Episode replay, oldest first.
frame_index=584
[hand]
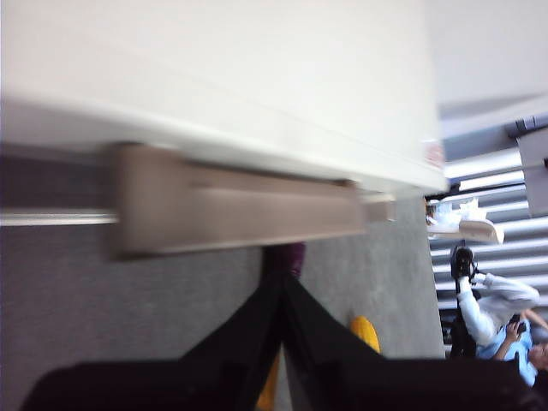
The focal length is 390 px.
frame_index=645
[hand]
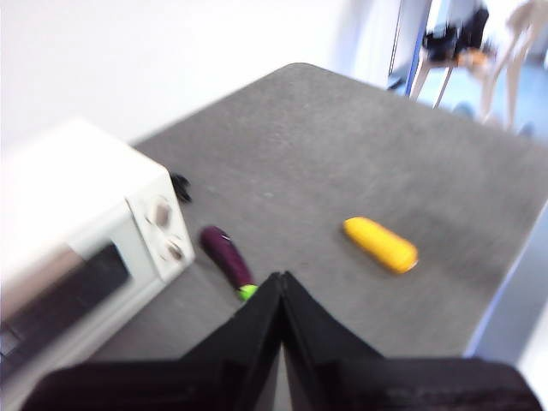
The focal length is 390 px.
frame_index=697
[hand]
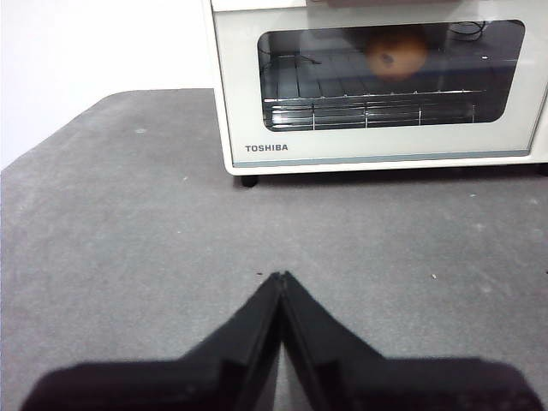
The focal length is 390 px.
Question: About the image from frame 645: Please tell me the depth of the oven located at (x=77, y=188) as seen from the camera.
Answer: around 46 cm

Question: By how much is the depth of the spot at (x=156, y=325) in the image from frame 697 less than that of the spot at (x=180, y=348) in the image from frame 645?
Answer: 26 cm

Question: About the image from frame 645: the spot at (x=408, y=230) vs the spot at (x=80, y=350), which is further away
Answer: the spot at (x=408, y=230)

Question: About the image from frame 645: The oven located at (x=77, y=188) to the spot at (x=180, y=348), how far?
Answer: around 25 cm

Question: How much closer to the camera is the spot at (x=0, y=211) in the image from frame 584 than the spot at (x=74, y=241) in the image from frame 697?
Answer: 12 cm

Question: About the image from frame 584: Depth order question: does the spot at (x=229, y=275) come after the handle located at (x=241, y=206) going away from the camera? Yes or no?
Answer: yes

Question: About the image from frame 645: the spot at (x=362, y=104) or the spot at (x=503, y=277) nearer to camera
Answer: the spot at (x=503, y=277)

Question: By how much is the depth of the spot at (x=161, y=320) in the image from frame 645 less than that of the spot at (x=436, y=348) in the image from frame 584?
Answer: 35 cm

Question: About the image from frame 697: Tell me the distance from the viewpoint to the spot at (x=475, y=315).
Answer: around 26 cm

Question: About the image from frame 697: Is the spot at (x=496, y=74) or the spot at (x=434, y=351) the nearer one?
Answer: the spot at (x=434, y=351)

